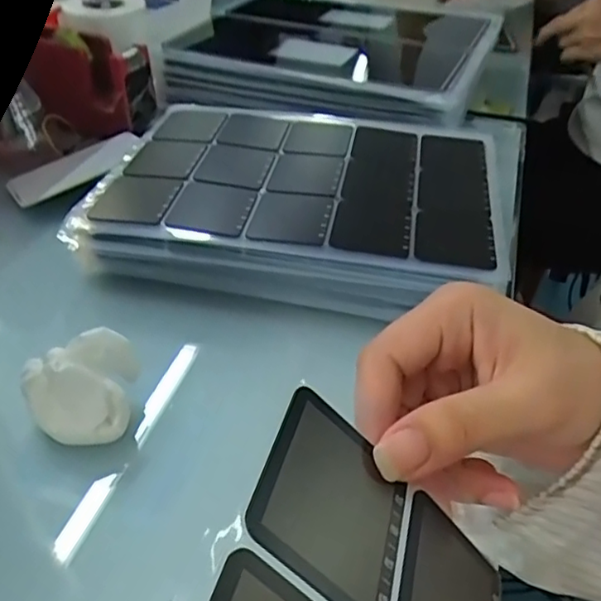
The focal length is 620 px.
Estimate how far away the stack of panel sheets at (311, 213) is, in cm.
46.2
